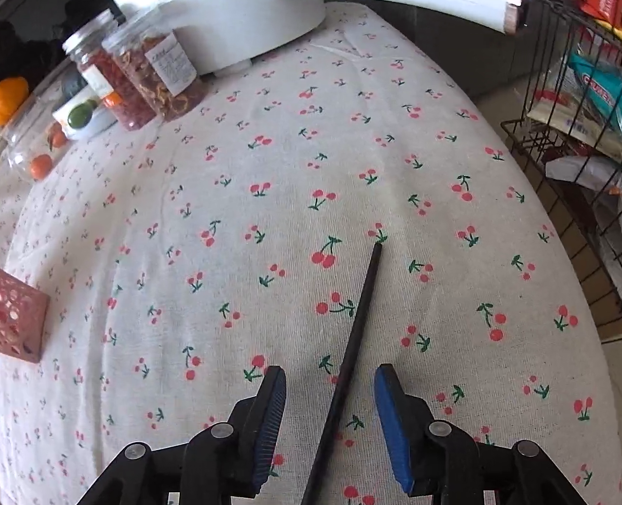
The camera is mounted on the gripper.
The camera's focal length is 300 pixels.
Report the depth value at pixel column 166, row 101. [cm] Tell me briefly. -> Pixel column 166, row 101 sits 24.2 cm from the camera.
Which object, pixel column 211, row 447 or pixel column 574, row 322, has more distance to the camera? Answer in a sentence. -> Comparing pixel column 574, row 322 and pixel column 211, row 447, the more distant object is pixel column 574, row 322.
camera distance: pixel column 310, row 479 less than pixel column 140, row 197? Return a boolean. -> true
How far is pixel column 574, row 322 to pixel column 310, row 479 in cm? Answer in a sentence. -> The vector from pixel column 574, row 322 to pixel column 310, row 479 has a length of 14.4 cm.
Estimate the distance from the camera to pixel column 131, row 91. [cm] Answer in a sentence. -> The range from the camera to pixel column 131, row 91 is 23.8 cm.
